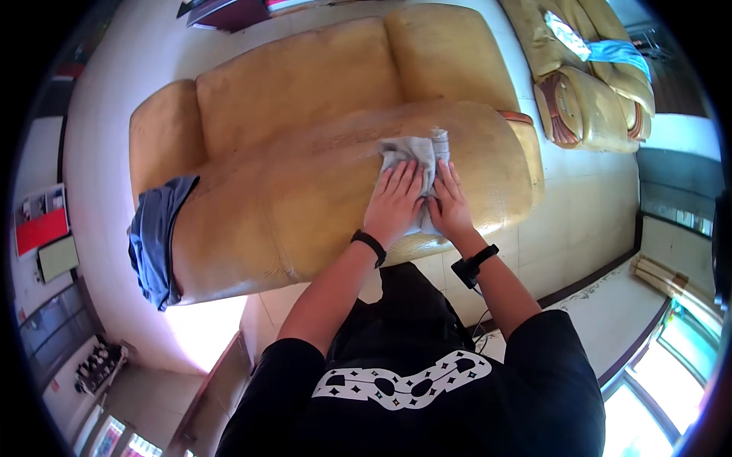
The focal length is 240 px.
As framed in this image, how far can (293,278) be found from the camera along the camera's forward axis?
550mm

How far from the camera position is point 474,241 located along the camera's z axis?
18.24 inches

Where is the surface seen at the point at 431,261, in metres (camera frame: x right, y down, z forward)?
(0.345, 0.074, 1.344)

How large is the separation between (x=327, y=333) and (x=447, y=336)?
26.8 centimetres

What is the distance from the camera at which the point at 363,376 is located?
0.26 m

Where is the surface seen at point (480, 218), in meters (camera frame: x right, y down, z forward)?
(0.262, -0.073, 0.528)

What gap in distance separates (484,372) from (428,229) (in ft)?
1.05

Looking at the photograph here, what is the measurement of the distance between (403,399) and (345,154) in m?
0.47

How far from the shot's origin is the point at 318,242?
506 mm

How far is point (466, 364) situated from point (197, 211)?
65.9 cm

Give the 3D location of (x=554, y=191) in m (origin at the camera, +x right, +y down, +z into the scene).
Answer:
(1.455, -0.452, 1.424)

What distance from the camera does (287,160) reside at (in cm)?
51.8

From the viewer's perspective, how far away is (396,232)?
17.81 inches

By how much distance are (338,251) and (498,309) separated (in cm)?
35.5

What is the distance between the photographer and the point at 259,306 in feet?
4.94

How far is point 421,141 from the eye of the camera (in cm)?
44.6

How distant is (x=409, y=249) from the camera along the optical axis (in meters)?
0.54
